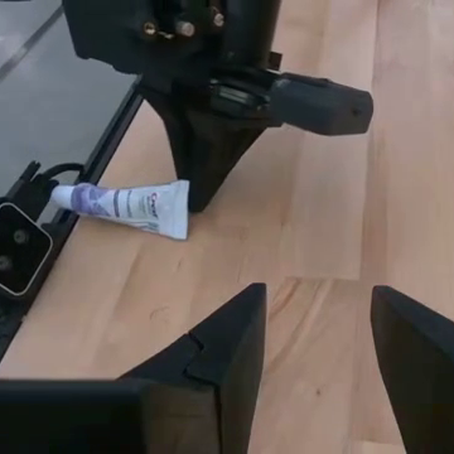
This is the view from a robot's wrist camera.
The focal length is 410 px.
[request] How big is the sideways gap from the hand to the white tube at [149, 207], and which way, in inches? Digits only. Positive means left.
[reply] +3.9
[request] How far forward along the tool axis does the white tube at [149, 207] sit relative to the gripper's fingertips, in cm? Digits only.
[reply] 15.2
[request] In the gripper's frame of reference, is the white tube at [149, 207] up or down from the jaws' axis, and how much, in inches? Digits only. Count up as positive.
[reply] -0.8
